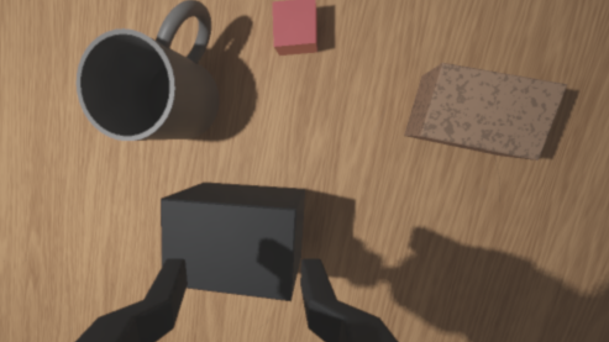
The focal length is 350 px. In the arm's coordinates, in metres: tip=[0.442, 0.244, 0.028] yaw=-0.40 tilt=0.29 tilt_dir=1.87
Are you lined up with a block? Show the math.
Block: at (236, 237)
Where the gripper would land: (265, 236)
Offset right in the picture ≈ -0.019 m
Offset up in the picture ≈ -0.001 m
Picture right, in the arm's axes = (cos(yaw), sin(yaw)) = (cos(-0.40), sin(-0.40)) = (0.921, -0.389)
Picture up, in the arm's axes = (-sin(yaw), cos(yaw)) = (0.389, 0.921)
Move = offset right · picture right + offset up · picture up = -0.019 · (0.921, -0.389) + (-0.001) · (0.389, 0.921) = (-0.018, 0.006) m
Goal = tip + move = (0.442, 0.244) + (-0.018, 0.006) = (0.424, 0.250) m
Distance to move = √((-0.018)² + 0.006²) = 0.019 m
Lined up (within 0.02 m)? 0.019 < 0.02, so yes
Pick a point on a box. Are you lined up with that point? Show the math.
Box: at (484, 110)
Where the gripper would land: (265, 236)
Offset right in the picture ≈ 0.131 m
Offset up in the picture ≈ 0.079 m
Picture right, in the arm's axes = (cos(yaw), sin(yaw)) = (cos(-0.40), sin(-0.40)) = (0.921, -0.389)
Picture up, in the arm's axes = (-sin(yaw), cos(yaw)) = (0.389, 0.921)
Move = offset right · picture right + offset up · picture up = 0.131 · (0.921, -0.389) + 0.079 · (0.389, 0.921) = (0.151, 0.022) m
Goal = tip + move = (0.442, 0.244) + (0.151, 0.022) = (0.593, 0.266) m
Distance to move = √(0.151² + 0.022²) = 0.153 m
Lined up (within 0.02 m)? 0.153 ≥ 0.02, so no
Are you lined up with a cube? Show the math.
Cube: at (295, 26)
Where the gripper would land: (265, 236)
Offset right in the picture ≈ 0.011 m
Offset up in the picture ≈ 0.140 m
Picture right, in the arm's axes = (cos(yaw), sin(yaw)) = (cos(-0.40), sin(-0.40)) = (0.921, -0.389)
Picture up, in the arm's axes = (-sin(yaw), cos(yaw)) = (0.389, 0.921)
Move = offset right · picture right + offset up · picture up = 0.011 · (0.921, -0.389) + 0.140 · (0.389, 0.921) = (0.065, 0.125) m
Goal = tip + move = (0.442, 0.244) + (0.065, 0.125) = (0.507, 0.369) m
Distance to move = √(0.065² + 0.125²) = 0.141 m
Lined up (within 0.02 m)? 0.141 ≥ 0.02, so no
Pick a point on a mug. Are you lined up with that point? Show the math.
Mug: at (140, 82)
Where the gripper would land: (265, 236)
Offset right in the picture ≈ -0.118 m
Offset up in the picture ≈ 0.107 m
Picture right, in the arm's axes = (cos(yaw), sin(yaw)) = (cos(-0.40), sin(-0.40)) = (0.921, -0.389)
Picture up, in the arm's axes = (-sin(yaw), cos(yaw)) = (0.389, 0.921)
Move = offset right · picture right + offset up · picture up = -0.118 · (0.921, -0.389) + 0.107 · (0.389, 0.921) = (-0.067, 0.144) m
Goal = tip + move = (0.442, 0.244) + (-0.067, 0.144) = (0.375, 0.388) m
Distance to move = √((-0.067)² + 0.144²) = 0.159 m
Lined up (within 0.02 m)? 0.159 ≥ 0.02, so no
